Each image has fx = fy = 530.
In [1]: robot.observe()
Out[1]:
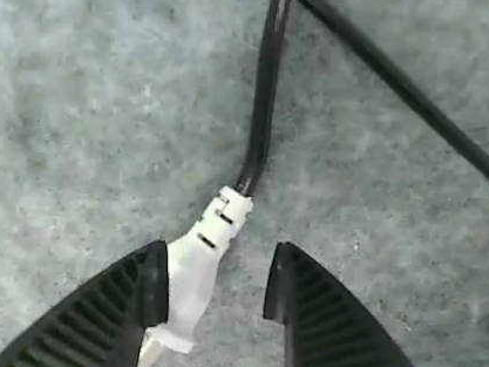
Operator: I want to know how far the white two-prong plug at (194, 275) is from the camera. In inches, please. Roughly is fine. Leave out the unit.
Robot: 5
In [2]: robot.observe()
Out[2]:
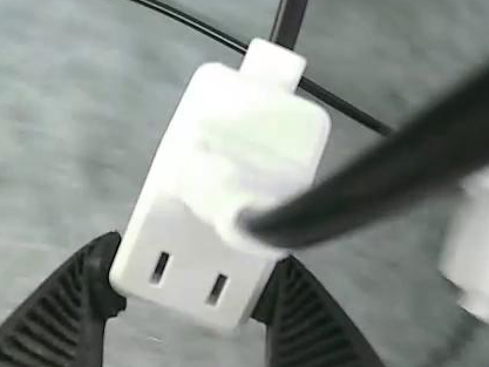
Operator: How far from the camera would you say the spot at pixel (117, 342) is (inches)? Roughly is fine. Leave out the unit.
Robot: 8
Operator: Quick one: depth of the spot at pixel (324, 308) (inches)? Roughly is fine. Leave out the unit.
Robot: 4
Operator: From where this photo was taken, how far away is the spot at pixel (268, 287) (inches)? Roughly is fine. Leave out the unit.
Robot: 4
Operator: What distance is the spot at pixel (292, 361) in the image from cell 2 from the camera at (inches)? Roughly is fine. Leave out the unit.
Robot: 4
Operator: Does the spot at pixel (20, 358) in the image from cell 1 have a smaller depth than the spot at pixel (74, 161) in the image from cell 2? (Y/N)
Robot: Y
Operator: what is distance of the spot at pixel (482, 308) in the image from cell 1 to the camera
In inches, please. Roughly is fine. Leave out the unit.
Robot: 6
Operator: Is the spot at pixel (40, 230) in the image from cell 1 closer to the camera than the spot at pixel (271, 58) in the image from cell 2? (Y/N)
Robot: N
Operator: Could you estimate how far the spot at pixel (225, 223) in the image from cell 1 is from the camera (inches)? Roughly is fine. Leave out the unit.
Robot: 5
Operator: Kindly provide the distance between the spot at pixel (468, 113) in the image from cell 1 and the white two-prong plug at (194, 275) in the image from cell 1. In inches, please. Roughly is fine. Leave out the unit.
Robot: 3
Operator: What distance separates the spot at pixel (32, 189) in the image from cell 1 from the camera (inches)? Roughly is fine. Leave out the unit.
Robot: 5
